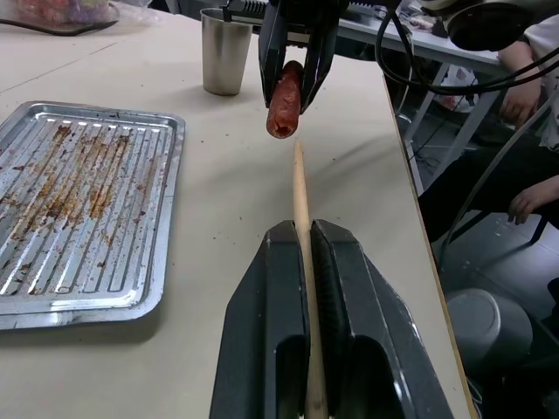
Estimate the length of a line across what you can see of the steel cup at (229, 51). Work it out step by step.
Physical span ≈ 5.3 cm
Edges: (202, 51), (247, 51)
Span in pixels = 247 - 202 = 45 px
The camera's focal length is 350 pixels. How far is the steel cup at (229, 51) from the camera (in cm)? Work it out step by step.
Distance = focal length × physical span / span in pixels = 350 × 5.3 / 45 = 41.2 cm
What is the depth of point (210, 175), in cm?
28.8
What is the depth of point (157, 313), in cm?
18.4
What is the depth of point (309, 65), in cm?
18.9
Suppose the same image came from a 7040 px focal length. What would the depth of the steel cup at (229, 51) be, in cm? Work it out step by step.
Distance = focal length × physical span / span in pixels = 7040 × 5.3 / 45 = 829.2 cm
